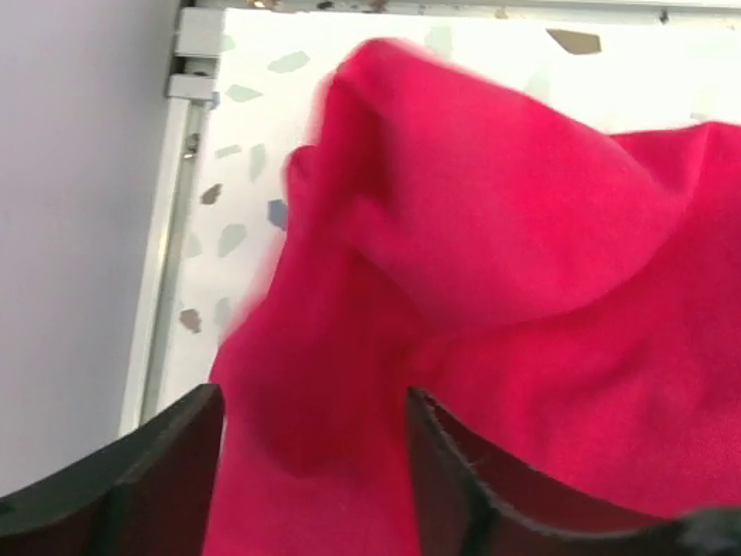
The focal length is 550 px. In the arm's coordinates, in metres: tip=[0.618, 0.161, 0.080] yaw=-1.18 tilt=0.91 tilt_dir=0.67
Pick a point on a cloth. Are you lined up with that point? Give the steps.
Cloth: at (576, 284)
Going straight down, the gripper lands at: (341, 383)
Gap right in the picture ≈ 0.069 m
Gap up in the picture ≈ 0.031 m
Picture right, in the arm's axes = (cos(yaw), sin(yaw)) = (cos(-1.18), sin(-1.18)) = (0.381, -0.925)
Picture up, in the arm's axes = (-sin(yaw), cos(yaw)) = (0.925, 0.381)
Move = gap right × picture right + gap up × picture up = 0.069 × (0.381, -0.925) + 0.031 × (0.925, 0.381) = (0.055, -0.052) m
Goal = tip + move = (0.618, 0.161) + (0.055, -0.052) = (0.673, 0.109) m
Distance to move = √(0.055² + (-0.052)²) = 0.076 m
Lined up (within 0.02 m)? 0.076 ≥ 0.02, so no
